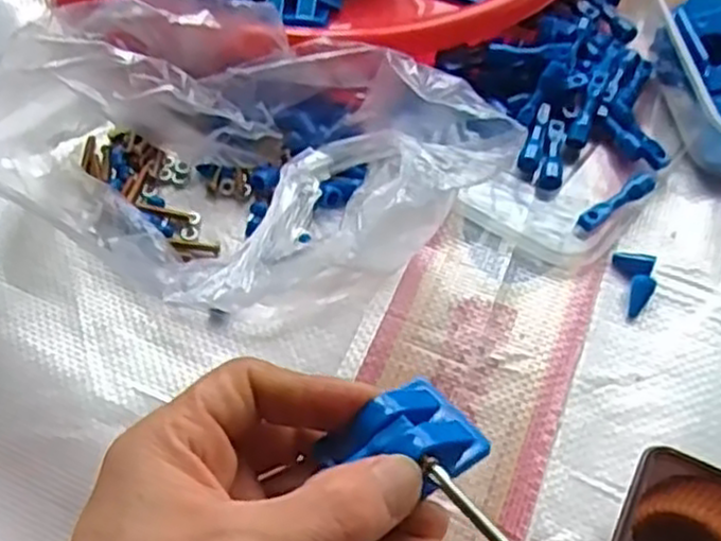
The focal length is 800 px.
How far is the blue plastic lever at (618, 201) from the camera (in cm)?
34.2
